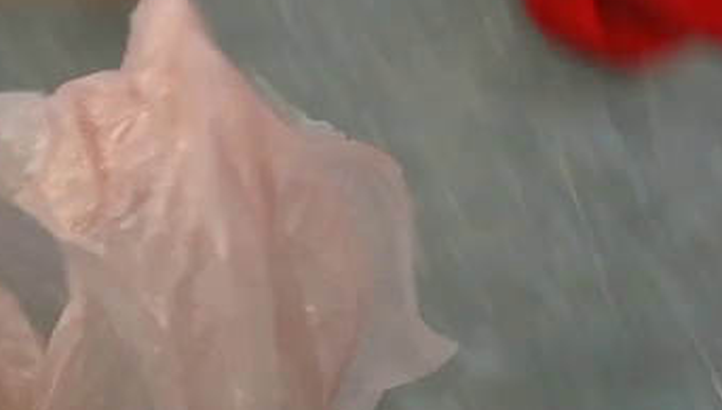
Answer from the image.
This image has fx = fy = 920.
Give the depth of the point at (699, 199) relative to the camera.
around 366 millimeters

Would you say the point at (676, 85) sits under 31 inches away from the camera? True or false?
true

